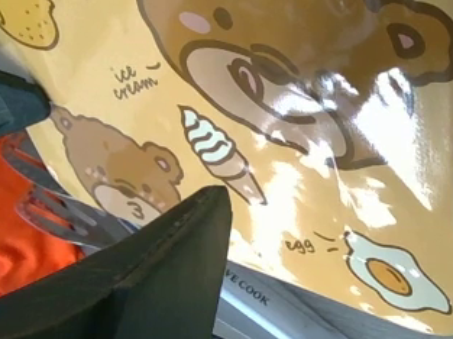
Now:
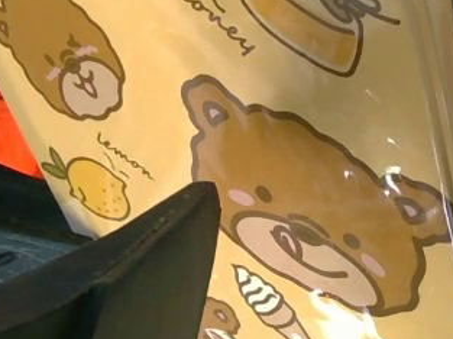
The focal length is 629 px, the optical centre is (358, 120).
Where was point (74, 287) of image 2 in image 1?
on the gripper
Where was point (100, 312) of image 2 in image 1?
on the gripper
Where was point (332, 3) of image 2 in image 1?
out of view
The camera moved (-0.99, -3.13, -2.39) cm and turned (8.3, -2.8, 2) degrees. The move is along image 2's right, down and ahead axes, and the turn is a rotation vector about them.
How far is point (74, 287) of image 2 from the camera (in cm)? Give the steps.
In image 1: it moves with the camera, so can't triangulate
Estimated depth ≈ 8.4 cm
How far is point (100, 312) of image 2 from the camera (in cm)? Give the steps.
In image 1: it moves with the camera, so can't triangulate
Estimated depth ≈ 8.4 cm
